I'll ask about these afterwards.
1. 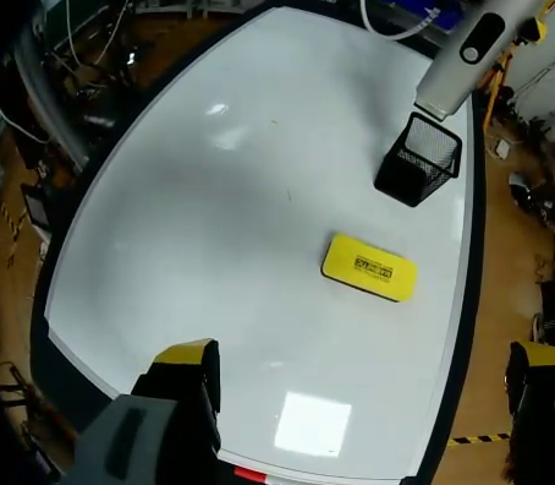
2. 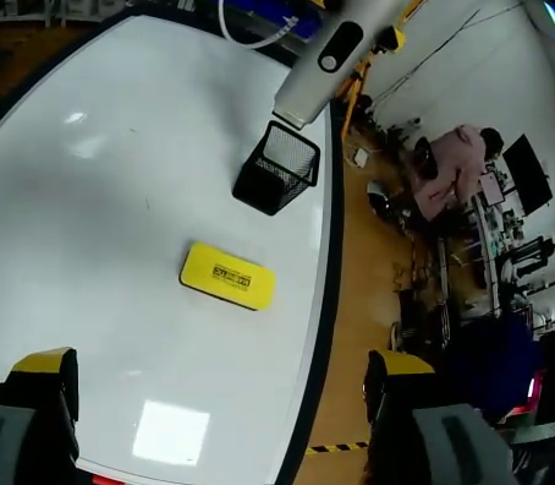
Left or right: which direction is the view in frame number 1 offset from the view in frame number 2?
left
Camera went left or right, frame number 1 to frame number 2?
right
